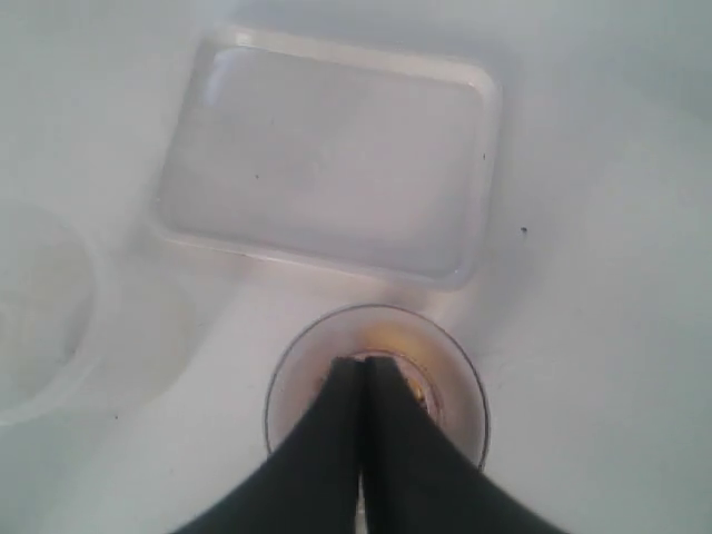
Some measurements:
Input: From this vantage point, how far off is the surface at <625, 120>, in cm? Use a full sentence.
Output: The surface at <625, 120> sits 42.1cm from the camera.
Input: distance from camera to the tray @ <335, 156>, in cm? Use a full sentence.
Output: In camera coordinates, the tray @ <335, 156> has a depth of 41.5cm.
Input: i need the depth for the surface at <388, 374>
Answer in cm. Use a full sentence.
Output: The depth of the surface at <388, 374> is 10.6cm.
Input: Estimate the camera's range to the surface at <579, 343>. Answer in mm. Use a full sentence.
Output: The estimated depth of the surface at <579, 343> from the camera is 372mm.
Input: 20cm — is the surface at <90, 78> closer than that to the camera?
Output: nope
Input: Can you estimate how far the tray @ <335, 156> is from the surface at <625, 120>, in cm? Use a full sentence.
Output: The vector from the surface at <625, 120> to the tray @ <335, 156> has a length of 22.3cm.
